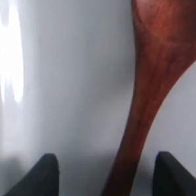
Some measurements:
Is distance camera to the wooden spoon near (188, 9) smaller than 24 cm? True or false?
=> True
Is distance camera to the tray near (58, 49) smaller than 26 cm? True or false?
=> True
Is distance camera to the spot at (4, 74) smaller than 26 cm? True or false?
=> True
